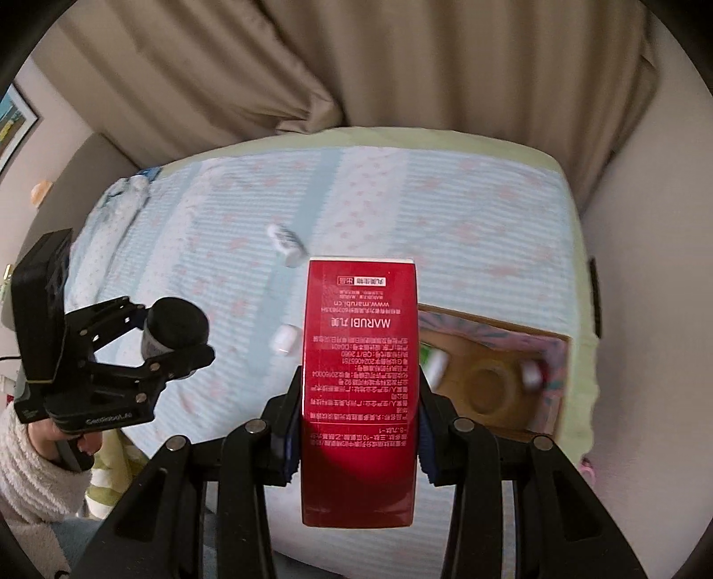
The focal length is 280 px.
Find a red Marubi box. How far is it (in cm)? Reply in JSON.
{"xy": [360, 383], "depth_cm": 8.6}
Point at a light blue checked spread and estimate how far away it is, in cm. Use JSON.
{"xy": [468, 214], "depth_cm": 50.6}
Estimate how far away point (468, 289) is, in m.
0.46
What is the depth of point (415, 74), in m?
0.53
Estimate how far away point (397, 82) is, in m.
0.57
